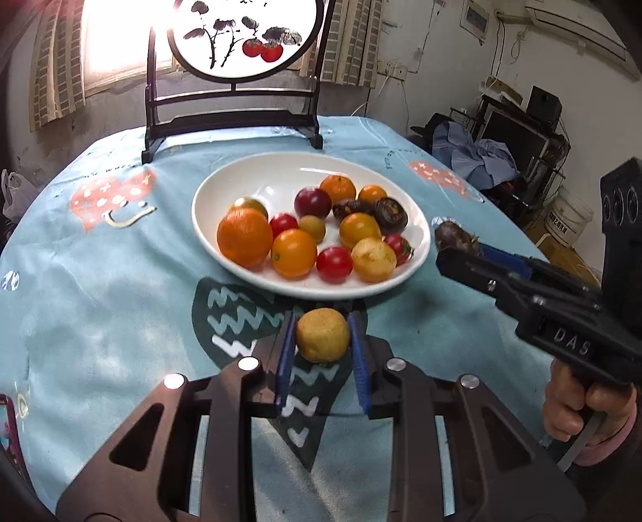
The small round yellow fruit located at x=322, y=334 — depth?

about 10.3 centimeters

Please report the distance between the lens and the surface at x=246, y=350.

about 16.3 centimeters

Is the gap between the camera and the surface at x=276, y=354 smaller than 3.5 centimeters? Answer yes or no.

no

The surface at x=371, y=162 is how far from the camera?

about 43.0 centimeters

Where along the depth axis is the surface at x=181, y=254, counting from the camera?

about 21.0 centimeters

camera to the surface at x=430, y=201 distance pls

about 34.6 centimeters

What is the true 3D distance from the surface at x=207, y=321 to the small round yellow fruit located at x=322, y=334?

about 11.4 centimeters

